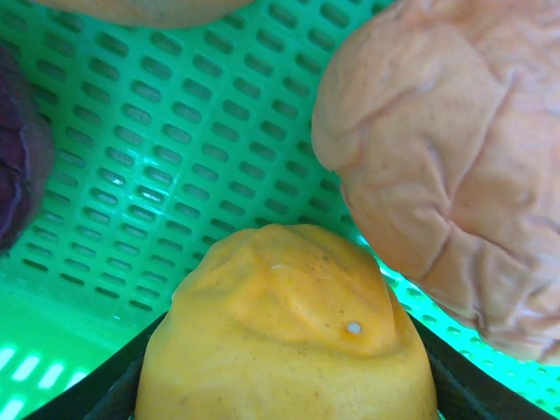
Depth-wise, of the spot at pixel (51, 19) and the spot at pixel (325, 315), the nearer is the spot at pixel (325, 315).
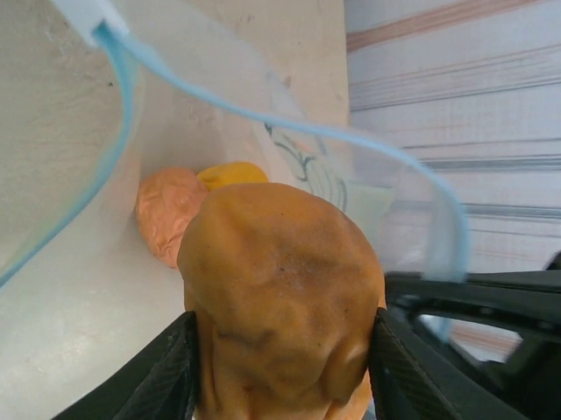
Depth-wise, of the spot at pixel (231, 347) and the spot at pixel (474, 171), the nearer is the spot at pixel (231, 347).
